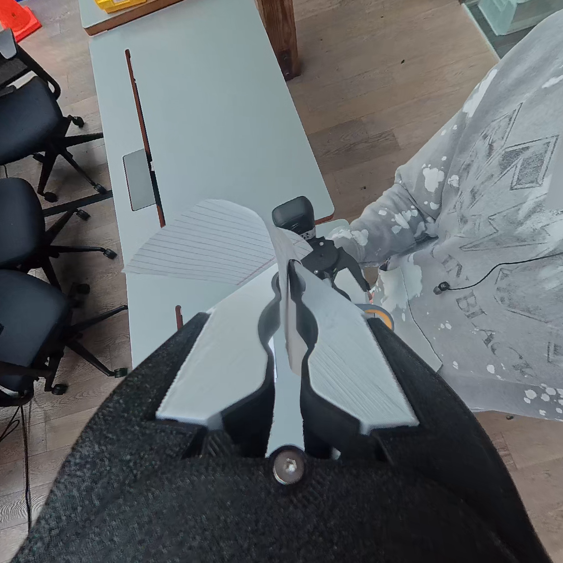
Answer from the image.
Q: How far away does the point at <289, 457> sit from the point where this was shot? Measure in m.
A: 0.053 m
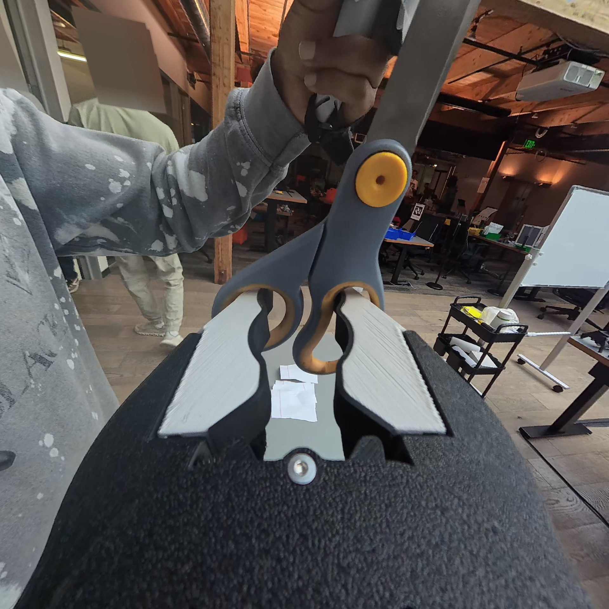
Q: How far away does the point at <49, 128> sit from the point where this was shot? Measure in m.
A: 0.245 m
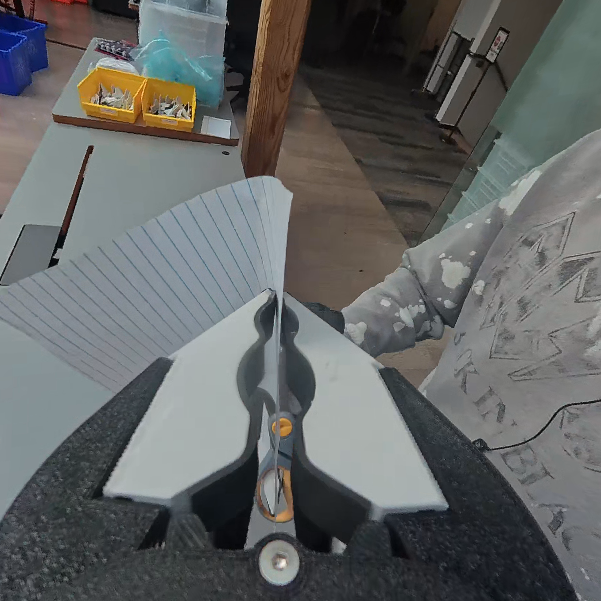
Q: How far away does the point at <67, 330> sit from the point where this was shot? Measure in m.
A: 0.166 m
